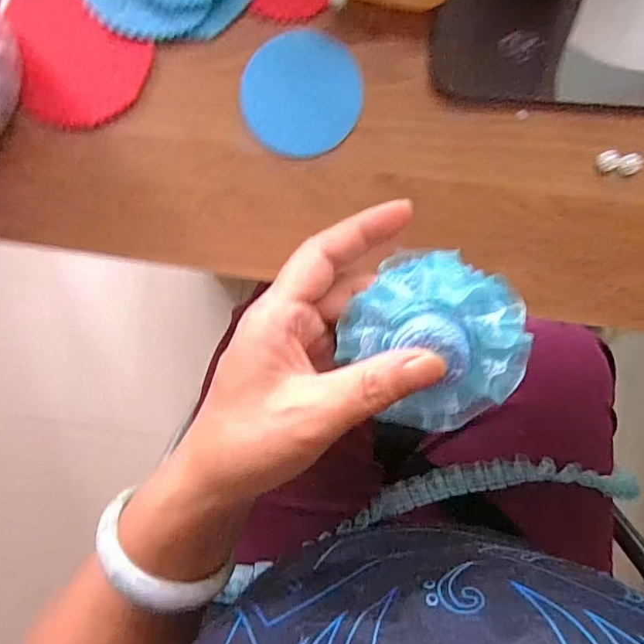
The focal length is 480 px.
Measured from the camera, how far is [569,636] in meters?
0.205

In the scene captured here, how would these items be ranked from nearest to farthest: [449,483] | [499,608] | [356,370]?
[356,370], [499,608], [449,483]

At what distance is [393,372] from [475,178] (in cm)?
11.6

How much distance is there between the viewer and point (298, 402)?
0.190m

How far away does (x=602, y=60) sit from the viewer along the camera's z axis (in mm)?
234

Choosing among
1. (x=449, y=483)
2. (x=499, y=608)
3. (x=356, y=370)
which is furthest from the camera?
(x=449, y=483)

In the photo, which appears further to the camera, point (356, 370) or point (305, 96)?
point (305, 96)

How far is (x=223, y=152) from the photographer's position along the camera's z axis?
0.790ft

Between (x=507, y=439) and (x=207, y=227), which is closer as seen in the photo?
(x=207, y=227)

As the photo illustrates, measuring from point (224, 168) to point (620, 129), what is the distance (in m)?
0.197

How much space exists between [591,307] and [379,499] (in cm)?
26.9

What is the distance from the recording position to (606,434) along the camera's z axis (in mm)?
481

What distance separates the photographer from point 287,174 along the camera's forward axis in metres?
0.243

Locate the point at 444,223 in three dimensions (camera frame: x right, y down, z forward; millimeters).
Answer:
(62, -50, 245)

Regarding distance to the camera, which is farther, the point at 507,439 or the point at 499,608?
the point at 507,439

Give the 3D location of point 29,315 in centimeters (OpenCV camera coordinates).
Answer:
(-70.8, -1.5, 118.4)

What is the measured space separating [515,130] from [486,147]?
0.052 feet

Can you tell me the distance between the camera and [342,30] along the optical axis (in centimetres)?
23.3

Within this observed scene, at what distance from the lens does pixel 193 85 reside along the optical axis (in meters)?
0.239

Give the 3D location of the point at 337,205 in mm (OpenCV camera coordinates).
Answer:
(8, -60, 249)

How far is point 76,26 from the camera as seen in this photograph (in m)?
0.233

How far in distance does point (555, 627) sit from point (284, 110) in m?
0.267

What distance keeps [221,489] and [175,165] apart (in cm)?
15.6
